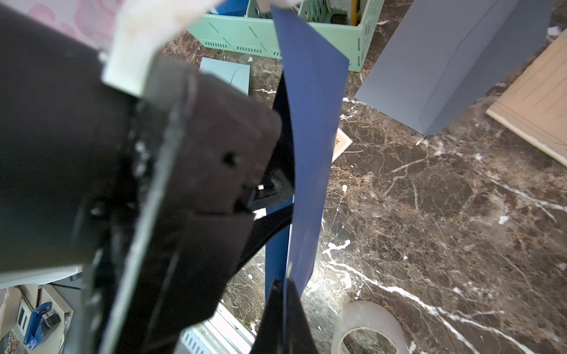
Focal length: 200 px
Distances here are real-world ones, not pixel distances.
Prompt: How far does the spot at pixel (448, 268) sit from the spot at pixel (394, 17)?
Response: It comes to 34.2 cm.

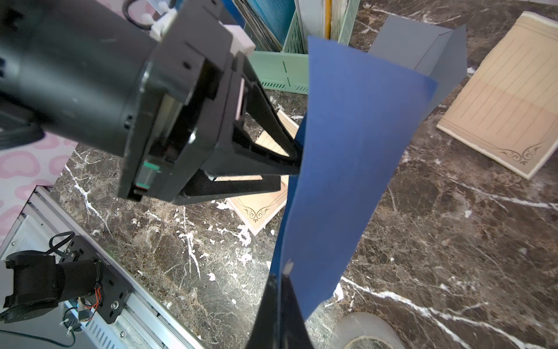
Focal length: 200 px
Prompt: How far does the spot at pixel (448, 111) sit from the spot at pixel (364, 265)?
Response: It comes to 26.2 cm.

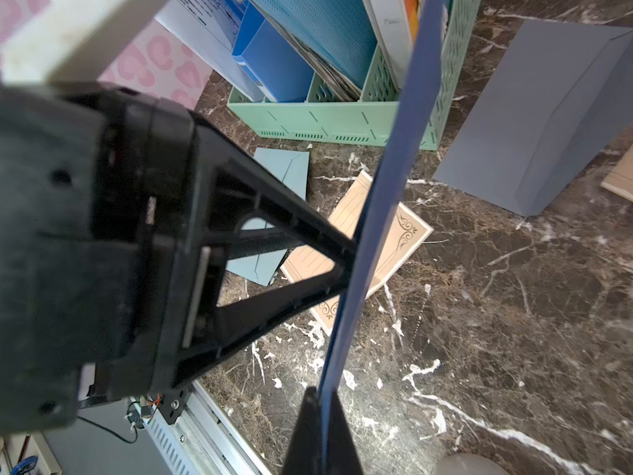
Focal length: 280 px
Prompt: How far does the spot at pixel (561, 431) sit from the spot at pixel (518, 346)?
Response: It comes to 7.3 cm.

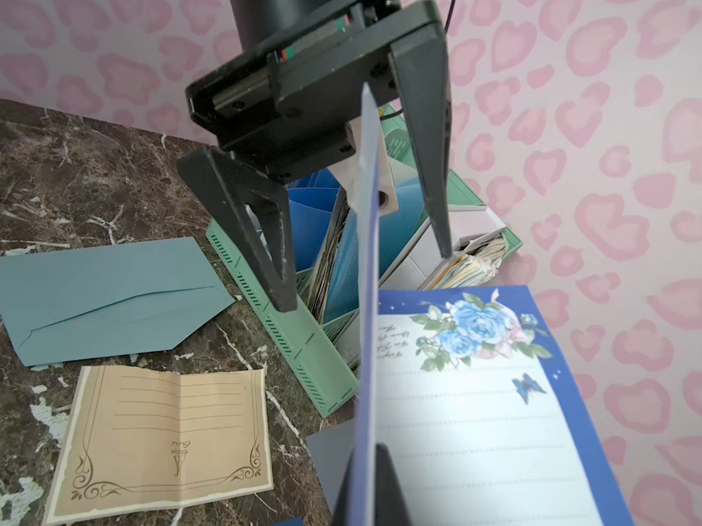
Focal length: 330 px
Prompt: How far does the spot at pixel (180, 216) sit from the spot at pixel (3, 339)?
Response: It comes to 26.0 cm.

